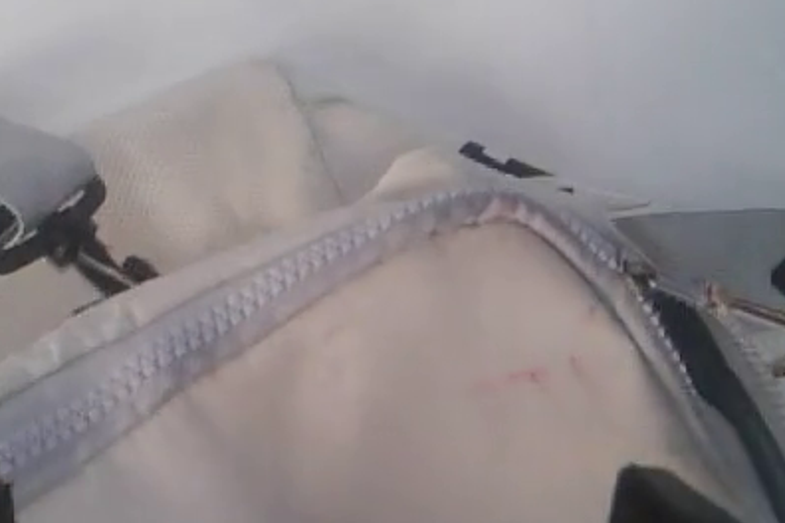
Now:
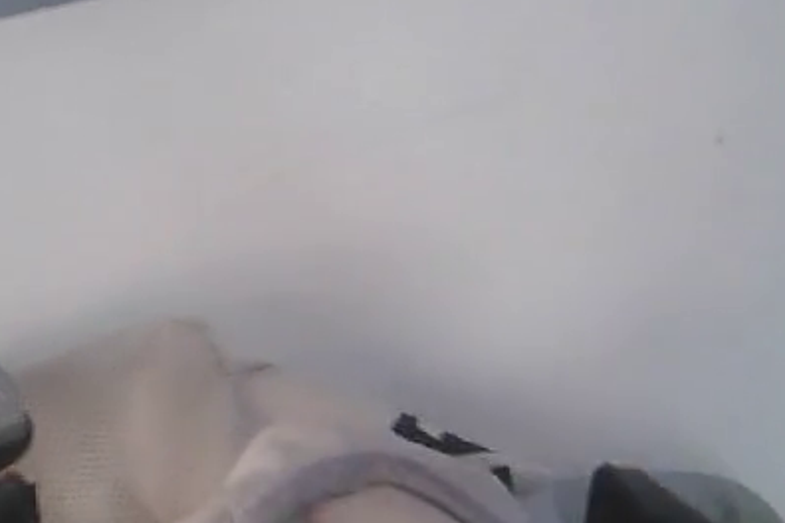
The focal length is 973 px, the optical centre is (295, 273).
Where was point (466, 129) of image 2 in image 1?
out of view
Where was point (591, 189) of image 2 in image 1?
out of view
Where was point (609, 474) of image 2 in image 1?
on the gripper
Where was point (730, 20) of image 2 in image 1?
out of view
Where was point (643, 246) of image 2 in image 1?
out of view
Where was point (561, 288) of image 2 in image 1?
out of view
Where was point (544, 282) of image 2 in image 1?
out of view
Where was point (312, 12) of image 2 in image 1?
out of view
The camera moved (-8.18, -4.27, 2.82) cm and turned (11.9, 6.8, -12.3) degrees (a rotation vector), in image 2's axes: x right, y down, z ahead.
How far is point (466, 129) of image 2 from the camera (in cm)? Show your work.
In image 1: out of view, so can't triangulate
Depth ≈ 37.5 cm
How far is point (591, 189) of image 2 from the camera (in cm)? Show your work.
In image 1: out of view, so can't triangulate
Depth ≈ 37.5 cm
